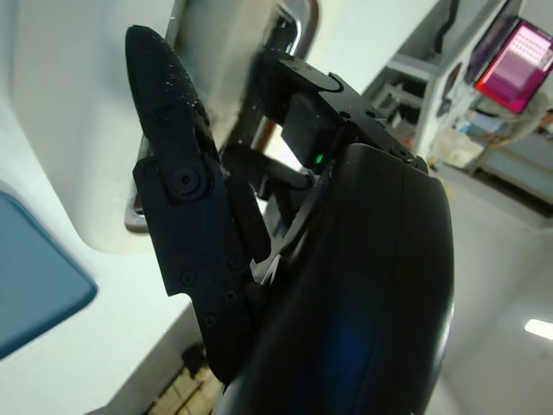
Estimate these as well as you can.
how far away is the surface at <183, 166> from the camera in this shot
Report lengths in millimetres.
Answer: 75 millimetres or so.
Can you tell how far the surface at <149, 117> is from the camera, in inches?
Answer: I'd estimate 3.0 inches.
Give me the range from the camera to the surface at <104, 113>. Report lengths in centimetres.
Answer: The depth is 10.6 centimetres.
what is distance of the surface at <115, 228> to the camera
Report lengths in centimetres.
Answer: Depth: 13.9 centimetres.
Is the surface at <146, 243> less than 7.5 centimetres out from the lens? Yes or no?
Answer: No
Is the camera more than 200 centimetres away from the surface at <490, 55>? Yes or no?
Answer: No
